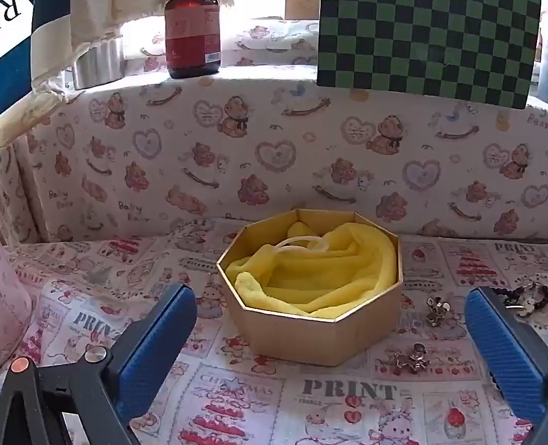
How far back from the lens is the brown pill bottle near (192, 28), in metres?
Close to 0.251 m.
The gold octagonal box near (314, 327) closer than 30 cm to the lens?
yep
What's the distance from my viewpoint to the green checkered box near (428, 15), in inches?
Close to 6.6 in.
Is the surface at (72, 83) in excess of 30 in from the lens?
nope
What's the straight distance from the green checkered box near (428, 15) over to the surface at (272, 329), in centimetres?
About 23.1 cm, straight-line.
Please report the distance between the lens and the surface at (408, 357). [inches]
Depth: 6.9 in.
